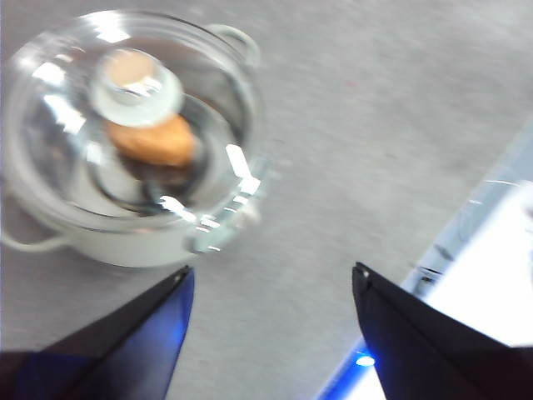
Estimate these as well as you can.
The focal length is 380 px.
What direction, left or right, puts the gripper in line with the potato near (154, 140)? left
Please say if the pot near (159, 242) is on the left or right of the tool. left
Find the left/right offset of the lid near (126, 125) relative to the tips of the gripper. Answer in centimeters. left 12.3
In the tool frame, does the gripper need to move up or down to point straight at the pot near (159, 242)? down
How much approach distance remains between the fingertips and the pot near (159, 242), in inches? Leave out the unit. 7.6
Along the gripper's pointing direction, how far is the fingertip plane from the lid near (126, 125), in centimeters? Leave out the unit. 20.6
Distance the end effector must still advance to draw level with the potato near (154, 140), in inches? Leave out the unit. 10.5
